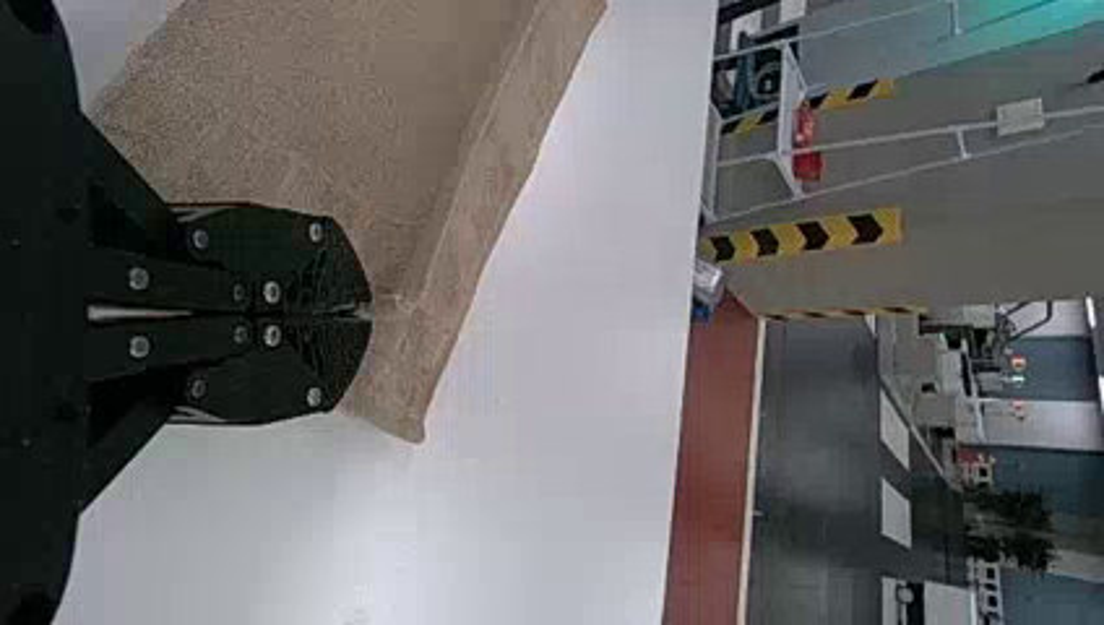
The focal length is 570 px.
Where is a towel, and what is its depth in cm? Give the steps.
Location: (339, 144)
Edge pixels: (128, 58), (503, 219)
Size in pixels = √((503 - 128)² + (219 - 58)²) = 408 px
Actual size ≈ 19.8 cm
Depth = focal length · actual size / size in pixels = 570 · 19.8 / 408 = 27.7 cm
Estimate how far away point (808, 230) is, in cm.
225.0
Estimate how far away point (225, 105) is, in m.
0.243
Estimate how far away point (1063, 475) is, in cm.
1107.2
